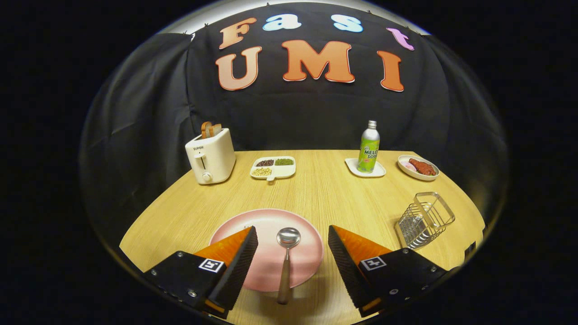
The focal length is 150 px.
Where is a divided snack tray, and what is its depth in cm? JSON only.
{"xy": [282, 172], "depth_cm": 48.3}
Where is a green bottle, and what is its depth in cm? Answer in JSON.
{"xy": [370, 136], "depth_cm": 39.8}
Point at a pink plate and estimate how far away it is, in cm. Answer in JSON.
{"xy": [269, 219], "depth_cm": 29.5}
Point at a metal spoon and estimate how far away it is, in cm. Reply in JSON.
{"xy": [287, 235], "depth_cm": 24.5}
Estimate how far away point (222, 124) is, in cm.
80.5
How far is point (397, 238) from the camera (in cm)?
21.1
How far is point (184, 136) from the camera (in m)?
0.754
